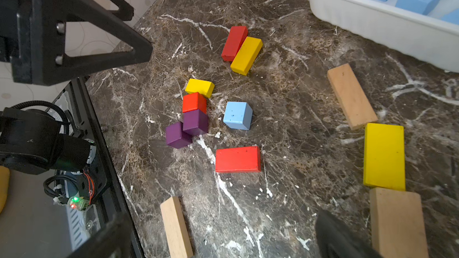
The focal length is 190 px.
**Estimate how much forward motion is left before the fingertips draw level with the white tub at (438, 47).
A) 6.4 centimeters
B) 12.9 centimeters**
B)

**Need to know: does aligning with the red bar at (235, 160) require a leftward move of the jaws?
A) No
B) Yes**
A)

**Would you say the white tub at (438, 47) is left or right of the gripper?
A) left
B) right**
B)

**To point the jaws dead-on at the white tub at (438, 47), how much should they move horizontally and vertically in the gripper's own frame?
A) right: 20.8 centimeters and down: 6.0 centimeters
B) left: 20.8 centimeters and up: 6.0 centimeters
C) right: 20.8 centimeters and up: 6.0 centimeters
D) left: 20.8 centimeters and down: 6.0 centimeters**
C)

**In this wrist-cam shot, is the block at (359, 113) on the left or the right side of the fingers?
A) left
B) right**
B)

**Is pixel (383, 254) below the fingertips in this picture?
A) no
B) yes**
B)

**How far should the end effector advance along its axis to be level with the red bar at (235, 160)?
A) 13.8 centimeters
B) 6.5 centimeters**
A)

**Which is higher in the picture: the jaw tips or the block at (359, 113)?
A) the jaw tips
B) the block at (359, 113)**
B)

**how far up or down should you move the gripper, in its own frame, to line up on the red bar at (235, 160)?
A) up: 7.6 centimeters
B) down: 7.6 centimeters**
B)

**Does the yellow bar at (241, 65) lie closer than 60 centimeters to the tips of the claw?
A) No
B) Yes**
B)

